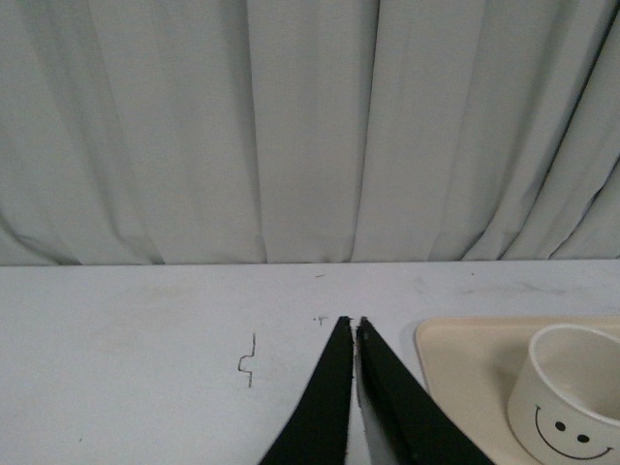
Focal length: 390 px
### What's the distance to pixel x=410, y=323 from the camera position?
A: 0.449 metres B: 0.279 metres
A

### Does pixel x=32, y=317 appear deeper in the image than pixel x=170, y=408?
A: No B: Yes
B

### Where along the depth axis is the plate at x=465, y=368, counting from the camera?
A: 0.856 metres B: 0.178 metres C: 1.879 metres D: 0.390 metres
D

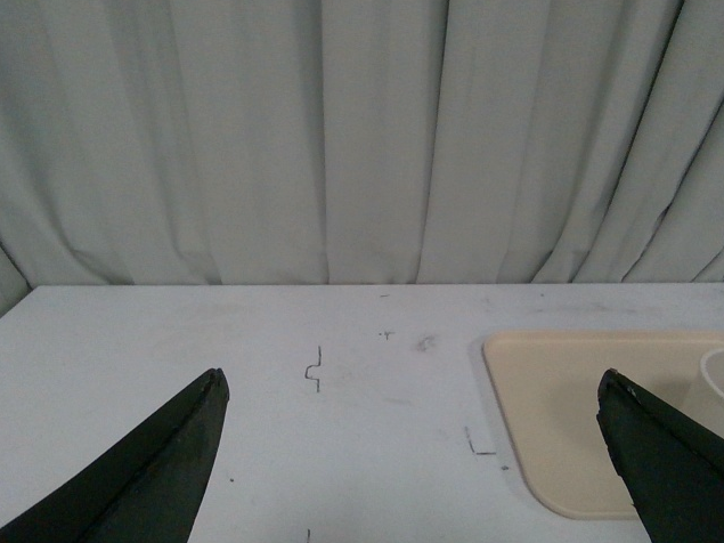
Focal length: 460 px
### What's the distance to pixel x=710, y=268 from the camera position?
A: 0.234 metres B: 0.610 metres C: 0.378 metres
B

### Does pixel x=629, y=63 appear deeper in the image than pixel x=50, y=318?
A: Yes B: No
B

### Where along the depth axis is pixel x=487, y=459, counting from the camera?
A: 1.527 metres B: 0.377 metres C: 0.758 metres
B

